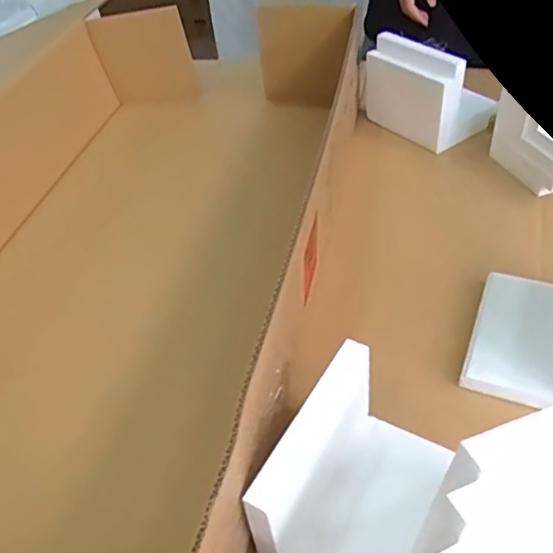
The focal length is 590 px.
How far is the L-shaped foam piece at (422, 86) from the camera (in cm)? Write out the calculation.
Endpoints: (365, 61), (489, 124)
Physical size ≈ 22.0 cm
Size in pixels = √((489 − 365)² + (124 − 61)²) = 139 px
Distance = focal length × physical size ÷ size in pixels = 590 × 22.0 ÷ 139 = 93.4 cm
